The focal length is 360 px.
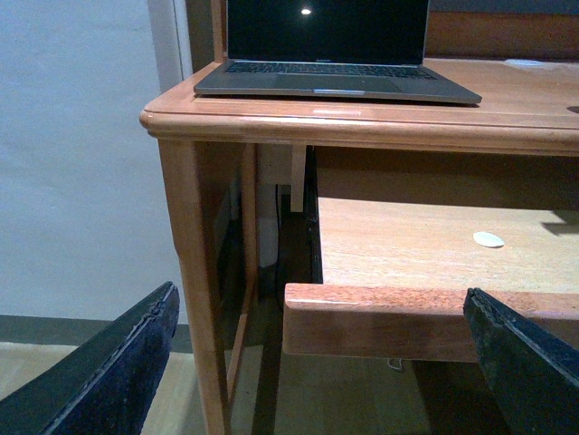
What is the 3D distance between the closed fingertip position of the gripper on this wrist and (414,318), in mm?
142

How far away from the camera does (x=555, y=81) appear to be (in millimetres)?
536

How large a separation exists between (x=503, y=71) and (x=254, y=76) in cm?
45.3

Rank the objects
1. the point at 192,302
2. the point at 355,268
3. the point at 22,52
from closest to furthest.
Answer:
the point at 355,268 → the point at 192,302 → the point at 22,52

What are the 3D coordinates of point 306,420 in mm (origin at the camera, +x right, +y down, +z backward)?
(40, 459, -836)

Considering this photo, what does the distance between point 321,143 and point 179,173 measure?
0.484 ft

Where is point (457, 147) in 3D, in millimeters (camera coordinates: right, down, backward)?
(154, -69, -330)

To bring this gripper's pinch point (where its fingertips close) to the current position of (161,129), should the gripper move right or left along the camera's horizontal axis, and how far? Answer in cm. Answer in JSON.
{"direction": "left", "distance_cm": 12.6}

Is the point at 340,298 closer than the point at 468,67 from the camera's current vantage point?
Yes

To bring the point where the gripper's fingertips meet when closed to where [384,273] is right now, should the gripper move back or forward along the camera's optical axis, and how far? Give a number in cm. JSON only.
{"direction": "forward", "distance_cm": 16.9}

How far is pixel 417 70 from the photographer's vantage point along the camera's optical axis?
510 mm

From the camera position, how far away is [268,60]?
0.555 meters

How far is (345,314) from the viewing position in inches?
8.72

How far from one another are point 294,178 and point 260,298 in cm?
82.9

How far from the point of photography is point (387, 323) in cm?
22.4

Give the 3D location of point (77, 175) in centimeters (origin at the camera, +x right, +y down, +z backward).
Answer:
(-40.8, -9.1, -69.0)

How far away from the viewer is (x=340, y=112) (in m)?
0.342

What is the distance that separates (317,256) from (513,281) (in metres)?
0.148

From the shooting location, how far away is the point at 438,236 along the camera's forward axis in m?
0.316

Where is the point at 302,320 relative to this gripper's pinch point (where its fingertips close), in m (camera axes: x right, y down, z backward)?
(0.000, 0.039, -0.124)

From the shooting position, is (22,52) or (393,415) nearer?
(22,52)

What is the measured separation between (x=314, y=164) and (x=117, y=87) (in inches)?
15.95

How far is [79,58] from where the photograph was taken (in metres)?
0.584

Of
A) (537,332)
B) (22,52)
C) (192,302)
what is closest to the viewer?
(537,332)

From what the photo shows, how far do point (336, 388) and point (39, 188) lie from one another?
804 mm

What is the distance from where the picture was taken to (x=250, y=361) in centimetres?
96.1
